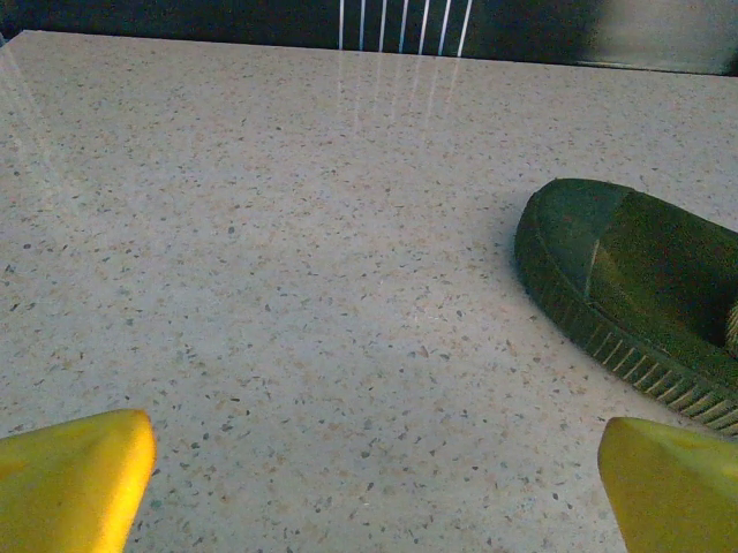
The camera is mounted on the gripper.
### If the image centre were the origin and the x-axis pointed left, would the olive-green shoe's x value be positive or negative?
A. negative
B. positive
A.

### To approach the olive-green shoe from its side facing away from the gripper, should you come in from the left or right, in the camera's view?
A. left
B. right
B.

### If the gripper moves right in the camera's view, relative to the green sole is it heading away from it or toward it?
A. toward it
B. away from it
A.

